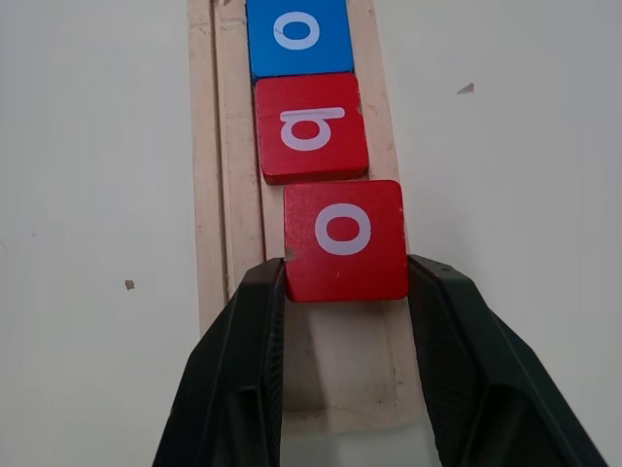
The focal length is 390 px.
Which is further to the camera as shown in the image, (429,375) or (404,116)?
(404,116)

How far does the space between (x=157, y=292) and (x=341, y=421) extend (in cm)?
5.8

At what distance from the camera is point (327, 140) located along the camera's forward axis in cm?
9.9

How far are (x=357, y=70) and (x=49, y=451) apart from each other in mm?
127

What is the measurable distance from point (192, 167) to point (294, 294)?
0.158 ft

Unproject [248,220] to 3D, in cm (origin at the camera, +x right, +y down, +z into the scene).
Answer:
(-1.5, -0.3, 10.0)

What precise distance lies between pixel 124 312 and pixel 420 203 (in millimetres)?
87

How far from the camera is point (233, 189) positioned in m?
0.101

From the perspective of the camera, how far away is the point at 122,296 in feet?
0.334

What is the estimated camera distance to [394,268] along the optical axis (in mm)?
86

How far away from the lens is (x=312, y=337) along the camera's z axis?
3.88 inches

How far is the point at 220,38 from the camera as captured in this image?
109mm

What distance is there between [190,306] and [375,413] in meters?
0.055

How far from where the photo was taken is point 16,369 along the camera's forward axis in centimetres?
9.7

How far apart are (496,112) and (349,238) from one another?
0.221 ft

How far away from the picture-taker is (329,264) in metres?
0.087

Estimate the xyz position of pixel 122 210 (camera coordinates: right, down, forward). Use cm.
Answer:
(-5.1, -0.6, 10.5)

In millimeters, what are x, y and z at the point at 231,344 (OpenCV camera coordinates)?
(-13, 19, 65)

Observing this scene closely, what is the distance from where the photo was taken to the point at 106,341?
0.100 meters

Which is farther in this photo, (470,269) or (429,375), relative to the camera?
(470,269)
